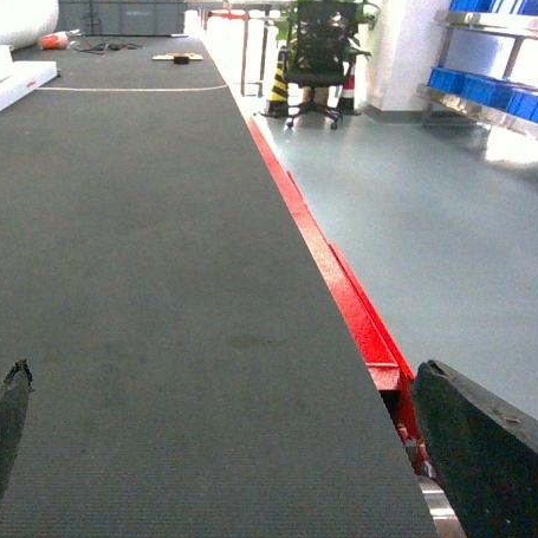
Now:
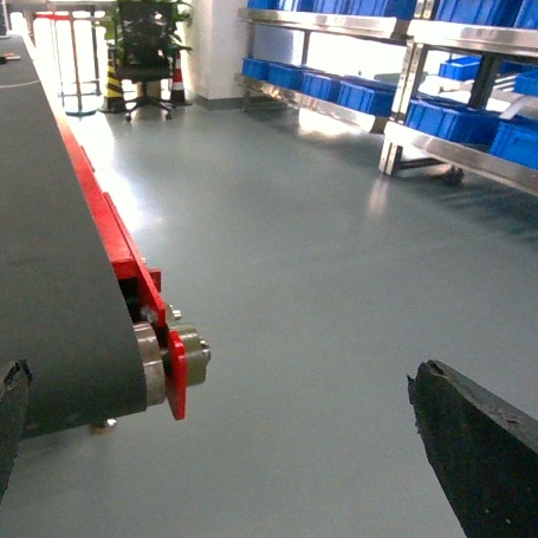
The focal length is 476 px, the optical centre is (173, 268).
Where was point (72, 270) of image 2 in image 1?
[313, 367]
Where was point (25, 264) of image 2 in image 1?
[248, 344]
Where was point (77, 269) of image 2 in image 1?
[319, 366]
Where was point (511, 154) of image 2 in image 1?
out of view
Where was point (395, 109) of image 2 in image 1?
out of view
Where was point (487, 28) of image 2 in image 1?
out of view
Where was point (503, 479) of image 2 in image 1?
on the gripper
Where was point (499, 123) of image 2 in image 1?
out of view
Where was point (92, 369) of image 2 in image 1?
out of view
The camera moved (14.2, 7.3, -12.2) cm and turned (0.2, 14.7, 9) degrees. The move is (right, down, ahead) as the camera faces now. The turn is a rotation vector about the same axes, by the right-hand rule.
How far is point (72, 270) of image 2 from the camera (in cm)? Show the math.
Same point in image 1: (313, 367)
Lens distortion: small
Without the rotation = (313, 367) rotated by (-0.2, -14.7, -9) degrees = (201, 352)
Shift in x = 201 − 72 = 129 px
Pixels from centre = 201 − 173 = 28 px
Depth = (focal length × move right − pixels from centre × move ahead) ÷ shift = (476 × 14.2 − 28 × (-12.2)) ÷ 129 = (6759.2 − (-341.6)) ÷ 129 = 7100.8 ÷ 129 = 55.0 cm
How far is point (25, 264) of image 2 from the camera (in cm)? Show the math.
Same point in image 1: (248, 344)
Lens distortion: small
Without the rotation = (248, 344) rotated by (-0.2, -14.7, -9) degrees = (137, 342)
Shift in x = 137 − 25 = 112 px
Pixels from centre = 137 − 173 = -36 px
Depth = (focal length × move right − pixels from centre × move ahead) ÷ shift = (476 × 14.2 − (-36) × (-12.2)) ÷ 112 = (6759.2 − 439.2) ÷ 112 = 6320 ÷ 112 = 56.4 cm
